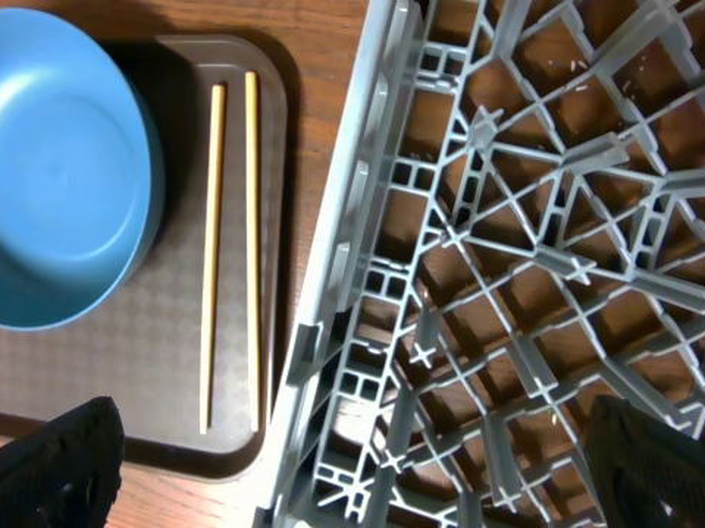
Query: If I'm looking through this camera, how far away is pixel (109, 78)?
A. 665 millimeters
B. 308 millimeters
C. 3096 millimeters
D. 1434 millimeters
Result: B. 308 millimeters
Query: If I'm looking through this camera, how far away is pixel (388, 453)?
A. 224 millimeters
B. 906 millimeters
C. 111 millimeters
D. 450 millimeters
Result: A. 224 millimeters
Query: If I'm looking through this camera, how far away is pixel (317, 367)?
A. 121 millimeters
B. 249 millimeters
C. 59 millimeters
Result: B. 249 millimeters
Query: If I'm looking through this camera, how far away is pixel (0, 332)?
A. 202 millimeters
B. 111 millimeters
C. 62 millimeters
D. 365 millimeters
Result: D. 365 millimeters
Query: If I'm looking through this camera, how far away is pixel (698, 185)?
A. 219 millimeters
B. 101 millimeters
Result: A. 219 millimeters
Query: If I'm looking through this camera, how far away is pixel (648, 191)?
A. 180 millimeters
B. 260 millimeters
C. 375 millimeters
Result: B. 260 millimeters
